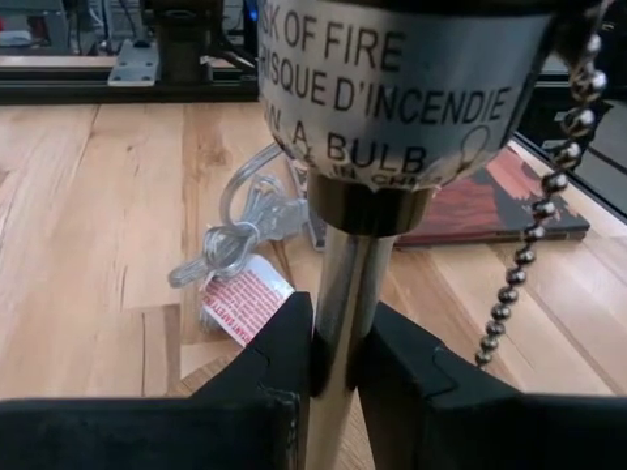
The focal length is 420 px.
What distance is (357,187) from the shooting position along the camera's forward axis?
69 millimetres

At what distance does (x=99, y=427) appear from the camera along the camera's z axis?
3.4 cm

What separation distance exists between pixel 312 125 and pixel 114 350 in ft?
0.657

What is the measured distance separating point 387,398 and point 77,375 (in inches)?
7.34

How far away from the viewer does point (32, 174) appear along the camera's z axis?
33.0 cm

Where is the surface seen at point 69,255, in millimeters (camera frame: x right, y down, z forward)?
(-157, 13, 265)

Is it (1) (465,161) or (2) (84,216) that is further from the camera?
(2) (84,216)

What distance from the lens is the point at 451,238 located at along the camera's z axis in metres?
0.305

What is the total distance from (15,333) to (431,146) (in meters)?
0.242

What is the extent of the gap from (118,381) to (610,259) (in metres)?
0.346

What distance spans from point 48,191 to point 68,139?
90 mm

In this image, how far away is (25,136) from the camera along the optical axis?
375 millimetres

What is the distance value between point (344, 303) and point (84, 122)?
42.6cm

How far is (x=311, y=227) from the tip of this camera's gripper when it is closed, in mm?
200

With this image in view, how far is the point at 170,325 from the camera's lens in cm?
23.3

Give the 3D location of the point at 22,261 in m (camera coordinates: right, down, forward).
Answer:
(-0.182, 0.017, 0.256)

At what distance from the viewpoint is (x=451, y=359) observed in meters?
0.069

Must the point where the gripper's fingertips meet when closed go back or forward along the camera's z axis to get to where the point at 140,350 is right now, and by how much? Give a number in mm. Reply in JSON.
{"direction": "forward", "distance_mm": 109}

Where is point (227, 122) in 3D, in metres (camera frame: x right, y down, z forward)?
(-0.091, -0.120, 0.445)

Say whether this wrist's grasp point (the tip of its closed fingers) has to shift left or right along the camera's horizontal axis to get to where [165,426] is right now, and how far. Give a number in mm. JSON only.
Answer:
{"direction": "left", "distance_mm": 19}

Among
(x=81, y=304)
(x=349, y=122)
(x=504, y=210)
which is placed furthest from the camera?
(x=504, y=210)

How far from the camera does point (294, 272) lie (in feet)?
0.916

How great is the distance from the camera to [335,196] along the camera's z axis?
0.071 metres

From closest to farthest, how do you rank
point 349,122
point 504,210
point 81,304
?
1. point 349,122
2. point 81,304
3. point 504,210

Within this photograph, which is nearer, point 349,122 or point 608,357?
point 349,122

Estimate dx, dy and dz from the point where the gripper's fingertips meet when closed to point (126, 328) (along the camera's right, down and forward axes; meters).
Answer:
(-0.110, 0.032, 0.118)

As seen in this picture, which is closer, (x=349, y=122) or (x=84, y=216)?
(x=349, y=122)
